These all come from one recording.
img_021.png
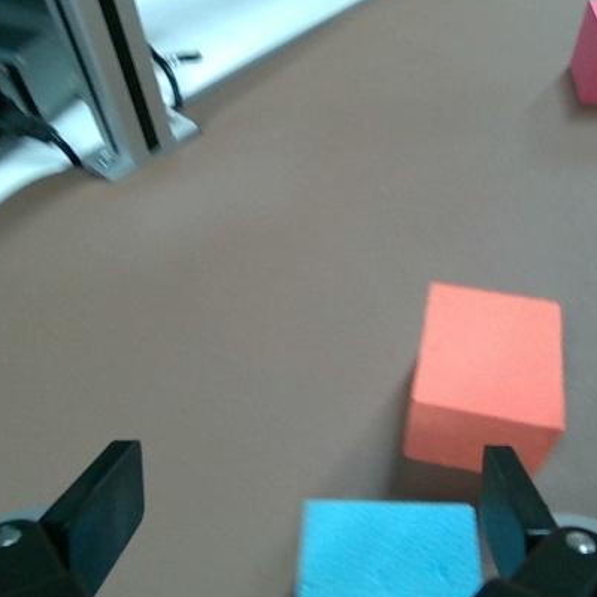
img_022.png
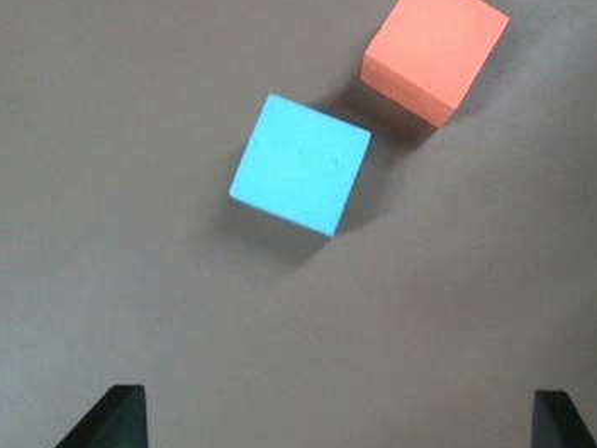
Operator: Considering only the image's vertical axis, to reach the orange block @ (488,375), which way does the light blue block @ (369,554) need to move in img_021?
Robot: up
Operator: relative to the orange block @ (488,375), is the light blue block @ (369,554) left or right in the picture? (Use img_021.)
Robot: left
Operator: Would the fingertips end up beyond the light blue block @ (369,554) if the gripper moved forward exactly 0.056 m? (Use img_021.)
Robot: yes
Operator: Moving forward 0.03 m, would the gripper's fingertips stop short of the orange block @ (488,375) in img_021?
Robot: yes
